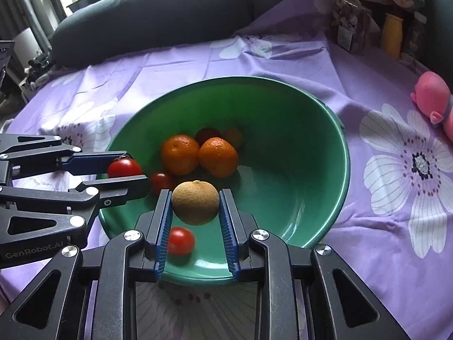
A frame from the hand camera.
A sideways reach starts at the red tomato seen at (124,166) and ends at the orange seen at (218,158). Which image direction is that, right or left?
right

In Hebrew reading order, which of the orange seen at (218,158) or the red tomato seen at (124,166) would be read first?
the orange

